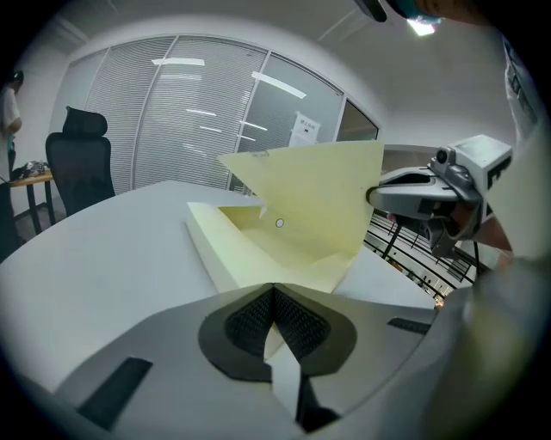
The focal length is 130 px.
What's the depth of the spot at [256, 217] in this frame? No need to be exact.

The depth is 37cm.

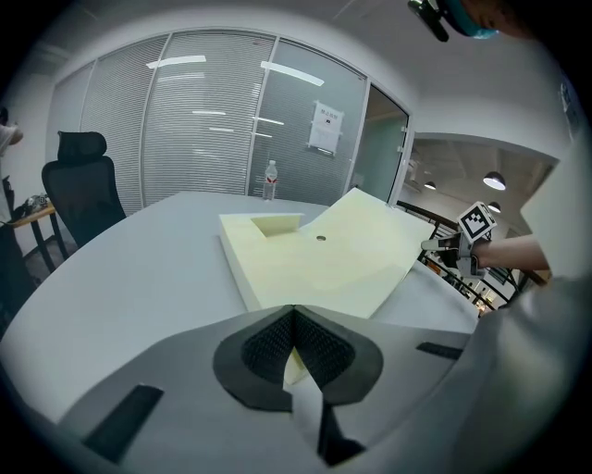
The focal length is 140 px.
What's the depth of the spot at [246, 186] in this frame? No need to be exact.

The depth is 125cm.

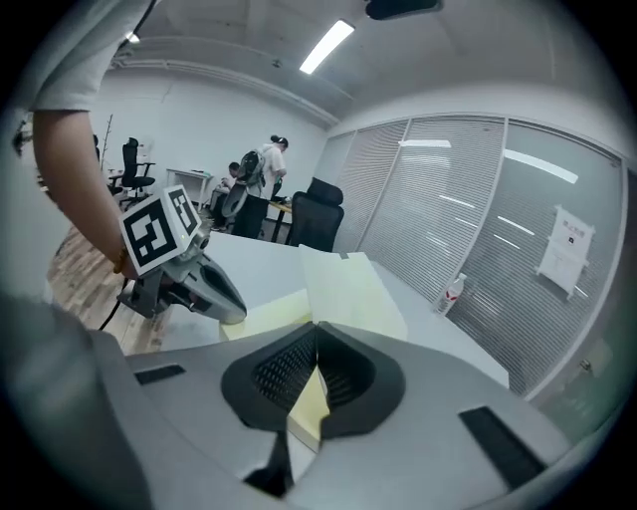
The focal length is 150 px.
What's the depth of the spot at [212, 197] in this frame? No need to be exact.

The depth is 252cm.

